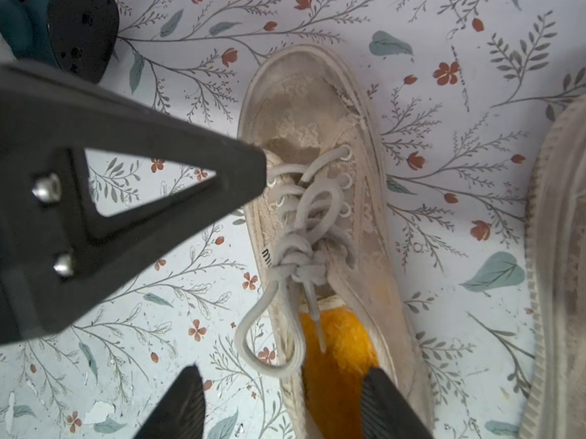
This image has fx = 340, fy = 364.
How far away from the viewer does the teal clock @ (28,14) sit?
a) 0.613 meters b) 0.956 meters c) 0.393 meters d) 0.252 meters
d
How far into the scene is the orange insole @ (332,359), counting from the camera?
a) 0.176 meters b) 0.114 meters c) 0.413 meters d) 0.269 meters
a
In the actual world, pixel (411,261) is how far from pixel (94,6)?
a) 0.666 meters b) 0.468 meters c) 0.231 meters d) 0.329 meters
d
Taking depth into account, what's the distance between the orange insole @ (332,359) and the teal clock @ (28,14)?
a) 0.321 meters b) 0.589 meters
a
